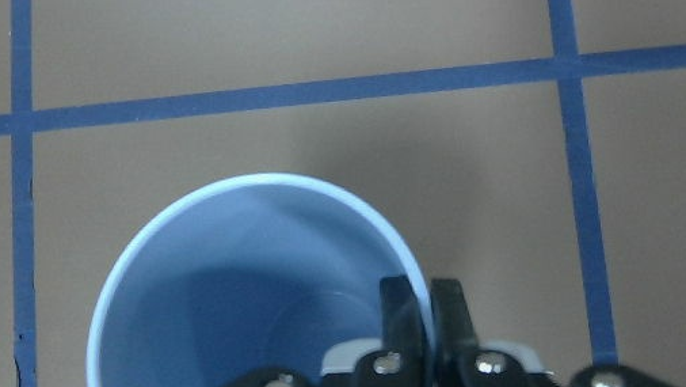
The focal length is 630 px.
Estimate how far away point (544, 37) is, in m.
0.267
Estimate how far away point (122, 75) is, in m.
0.281
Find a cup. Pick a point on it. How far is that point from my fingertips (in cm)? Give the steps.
Where the fingertips would meet: pixel (422, 324), depth ≈ 15.9 cm
Cup: pixel (259, 270), depth ≈ 20.6 cm
Ahead = object depth − fingertip depth = 20.6 − 15.9 = 4.7 cm
Right of the fingertips ≈ -4.9 cm
Down from the fingertips ≈ -0.6 cm
Total distance = √(ahead² + right² + down²) = √(4.7² + (-4.9)² + (-0.6)²) = 6.8 cm
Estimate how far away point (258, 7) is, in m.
0.279
